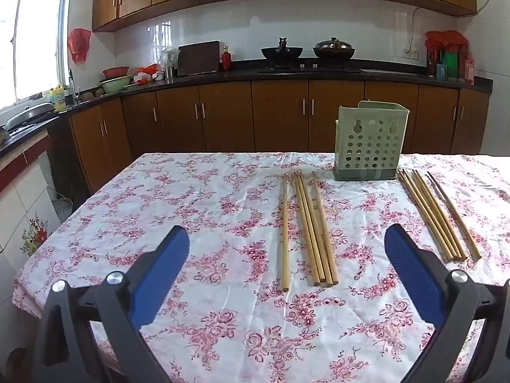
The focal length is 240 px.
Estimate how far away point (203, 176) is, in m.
0.469
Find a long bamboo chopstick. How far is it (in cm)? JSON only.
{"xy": [296, 184], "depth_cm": 43.4}
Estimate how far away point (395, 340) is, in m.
0.158
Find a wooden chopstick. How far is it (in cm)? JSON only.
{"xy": [318, 196], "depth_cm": 38.6}
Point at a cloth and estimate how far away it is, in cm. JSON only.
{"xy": [236, 342], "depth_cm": 16.7}
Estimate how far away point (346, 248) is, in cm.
28.5
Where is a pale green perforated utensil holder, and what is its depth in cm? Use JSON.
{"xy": [371, 129], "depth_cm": 40.0}
